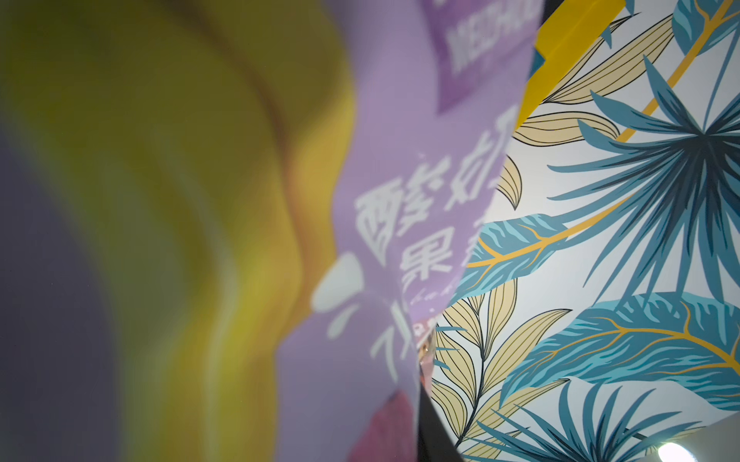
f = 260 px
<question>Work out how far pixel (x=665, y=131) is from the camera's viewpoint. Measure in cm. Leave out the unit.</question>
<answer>45.5</answer>
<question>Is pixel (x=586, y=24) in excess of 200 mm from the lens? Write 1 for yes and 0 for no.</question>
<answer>1</answer>
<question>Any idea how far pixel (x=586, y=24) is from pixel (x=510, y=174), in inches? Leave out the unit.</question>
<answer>10.9</answer>
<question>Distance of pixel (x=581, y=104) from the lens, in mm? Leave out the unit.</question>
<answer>467</answer>
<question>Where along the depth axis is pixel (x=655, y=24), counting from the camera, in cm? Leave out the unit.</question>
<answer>42.6</answer>
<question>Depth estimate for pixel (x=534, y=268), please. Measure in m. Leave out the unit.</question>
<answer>0.545</answer>
